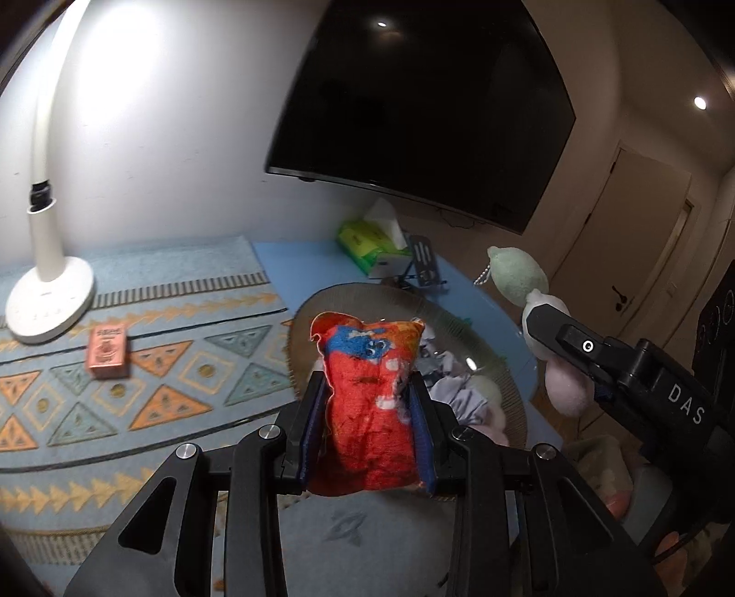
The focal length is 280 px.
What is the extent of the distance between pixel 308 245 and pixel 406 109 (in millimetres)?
301

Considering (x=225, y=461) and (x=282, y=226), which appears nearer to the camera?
(x=225, y=461)

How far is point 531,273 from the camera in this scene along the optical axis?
0.500ft

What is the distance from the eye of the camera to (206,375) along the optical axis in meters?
0.24

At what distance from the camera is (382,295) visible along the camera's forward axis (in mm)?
345

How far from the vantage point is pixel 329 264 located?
1.612ft

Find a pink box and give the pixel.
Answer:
(108, 352)

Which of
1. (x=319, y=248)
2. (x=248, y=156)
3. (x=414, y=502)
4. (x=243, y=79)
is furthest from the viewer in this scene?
(x=319, y=248)

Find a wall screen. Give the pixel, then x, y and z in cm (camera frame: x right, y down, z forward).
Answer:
(414, 106), at (7.2, -29.1, 33.1)

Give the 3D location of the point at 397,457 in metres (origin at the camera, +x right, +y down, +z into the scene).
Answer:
(0.011, 0.050, 0.084)

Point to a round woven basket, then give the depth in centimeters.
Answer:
[453,334], 35.6 centimeters

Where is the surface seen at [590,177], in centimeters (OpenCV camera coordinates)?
(153.1, -87.6, 129.9)

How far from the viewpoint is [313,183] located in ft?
1.49

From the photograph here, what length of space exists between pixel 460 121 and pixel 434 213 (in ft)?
0.98

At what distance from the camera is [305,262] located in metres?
0.47

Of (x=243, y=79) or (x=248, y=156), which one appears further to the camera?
(x=248, y=156)

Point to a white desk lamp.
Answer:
(46,294)

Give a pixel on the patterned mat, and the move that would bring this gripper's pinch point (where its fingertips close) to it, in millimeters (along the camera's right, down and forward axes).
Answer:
[161, 368], offset (-198, 25, 89)

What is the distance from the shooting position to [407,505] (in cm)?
20.7

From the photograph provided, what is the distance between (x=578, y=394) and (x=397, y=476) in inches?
4.36

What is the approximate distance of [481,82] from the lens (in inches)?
13.80

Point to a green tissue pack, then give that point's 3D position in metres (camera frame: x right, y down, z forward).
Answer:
(368,239), at (0.007, -0.124, 0.509)

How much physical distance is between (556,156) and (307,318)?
0.98 m
